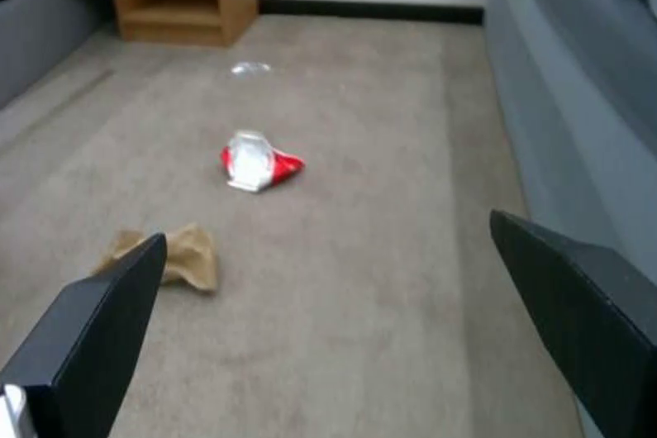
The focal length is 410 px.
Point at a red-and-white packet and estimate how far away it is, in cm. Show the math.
Pixel: (259, 164)
Opposite edges: (224, 146), (281, 182)
Span in the image = sqrt((281 - 224)^2 + (182 - 146)^2) = 67 px
Real span ≈ 12.5 cm
Distance from the camera = focal length * real span / span in the image = 410 * 12.5 / 67 = 76.5 cm
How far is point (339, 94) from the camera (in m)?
1.04
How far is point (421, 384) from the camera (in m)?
0.47
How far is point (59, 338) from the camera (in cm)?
8.0
